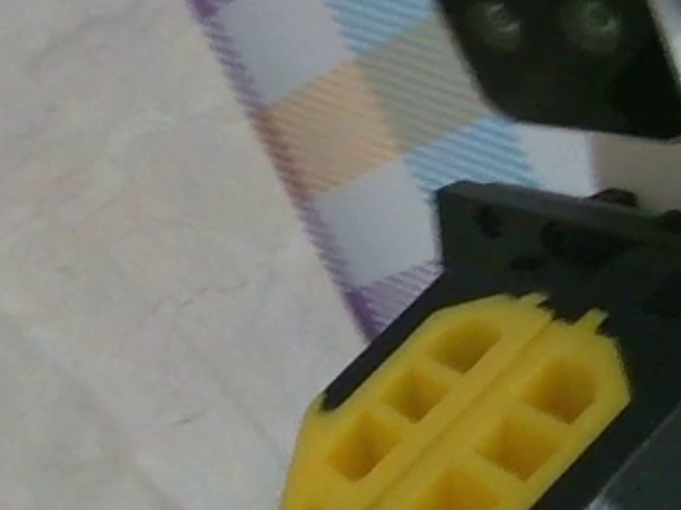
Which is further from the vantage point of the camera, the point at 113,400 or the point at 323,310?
the point at 323,310

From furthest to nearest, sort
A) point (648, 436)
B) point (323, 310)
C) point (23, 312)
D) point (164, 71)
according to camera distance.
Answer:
point (323, 310)
point (164, 71)
point (23, 312)
point (648, 436)

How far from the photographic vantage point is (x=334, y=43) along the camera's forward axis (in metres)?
0.70

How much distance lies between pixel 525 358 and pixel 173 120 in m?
0.49

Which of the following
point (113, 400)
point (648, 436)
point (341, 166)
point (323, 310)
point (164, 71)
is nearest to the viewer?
point (648, 436)

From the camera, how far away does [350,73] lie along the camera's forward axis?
0.71 m

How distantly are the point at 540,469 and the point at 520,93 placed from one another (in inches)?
2.48

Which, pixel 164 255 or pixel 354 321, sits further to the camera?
pixel 354 321

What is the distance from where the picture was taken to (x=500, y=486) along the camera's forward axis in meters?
0.12

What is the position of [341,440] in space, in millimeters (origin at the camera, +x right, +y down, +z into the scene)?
(0, 29, 136)

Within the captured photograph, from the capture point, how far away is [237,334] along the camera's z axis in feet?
1.85

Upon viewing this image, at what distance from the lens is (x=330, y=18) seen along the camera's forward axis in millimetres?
698

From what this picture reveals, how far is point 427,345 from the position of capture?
144 millimetres

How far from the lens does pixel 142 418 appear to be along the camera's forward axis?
461mm

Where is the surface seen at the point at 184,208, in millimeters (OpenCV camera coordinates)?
(-102, -30, 563)

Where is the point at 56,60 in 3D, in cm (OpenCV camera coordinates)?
(-17.0, -11.6, 50.8)

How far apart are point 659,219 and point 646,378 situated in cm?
4.1

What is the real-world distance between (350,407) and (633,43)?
68mm

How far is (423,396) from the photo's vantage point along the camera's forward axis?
0.457 ft

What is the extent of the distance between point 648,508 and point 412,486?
31mm

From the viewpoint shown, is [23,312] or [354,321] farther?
[354,321]

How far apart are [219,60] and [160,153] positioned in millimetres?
203

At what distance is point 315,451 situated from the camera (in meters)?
0.14
